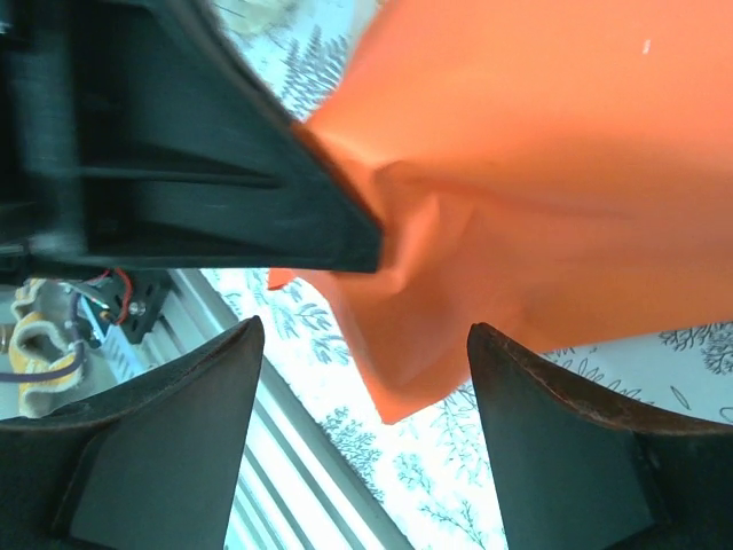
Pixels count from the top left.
Looking through the camera, point (558, 359) is about 176 millimeters away.
When point (591, 444) and point (591, 372) are compared by distance to the camera, the closer is point (591, 444).
Along the camera's viewing axis, point (244, 217) is 123 millimeters out.
The depth of point (402, 197) is 123 millimeters.
